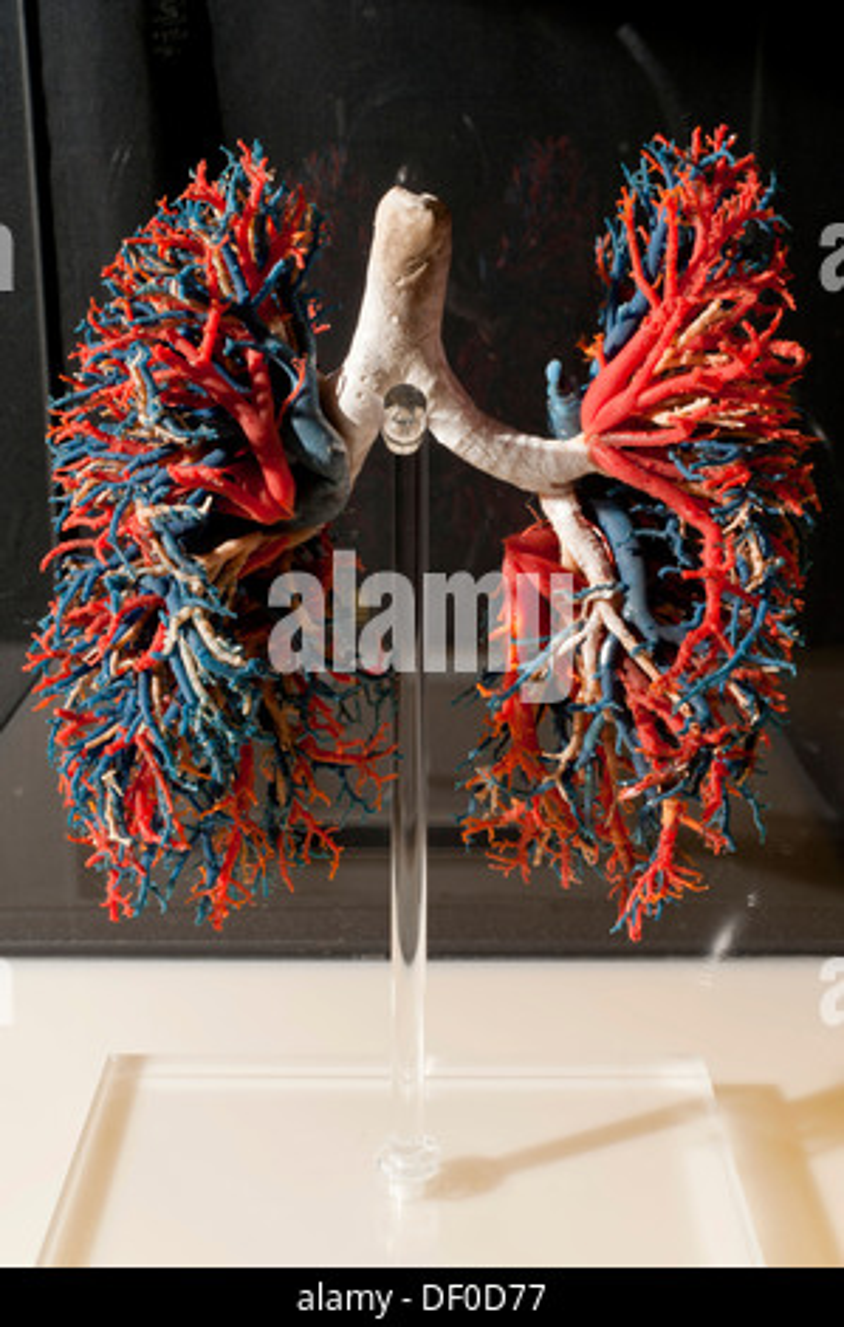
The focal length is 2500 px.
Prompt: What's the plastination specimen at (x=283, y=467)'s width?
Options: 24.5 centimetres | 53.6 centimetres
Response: 24.5 centimetres

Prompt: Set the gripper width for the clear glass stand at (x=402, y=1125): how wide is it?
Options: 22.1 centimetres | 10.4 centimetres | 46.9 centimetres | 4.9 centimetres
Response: 22.1 centimetres

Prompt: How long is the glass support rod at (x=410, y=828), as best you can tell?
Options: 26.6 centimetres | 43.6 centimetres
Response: 26.6 centimetres

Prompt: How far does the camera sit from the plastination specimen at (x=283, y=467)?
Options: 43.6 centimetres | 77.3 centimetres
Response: 77.3 centimetres

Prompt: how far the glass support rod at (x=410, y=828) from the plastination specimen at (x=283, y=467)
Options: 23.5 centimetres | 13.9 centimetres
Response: 13.9 centimetres

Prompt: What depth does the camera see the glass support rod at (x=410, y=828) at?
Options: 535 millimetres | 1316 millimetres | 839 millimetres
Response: 839 millimetres

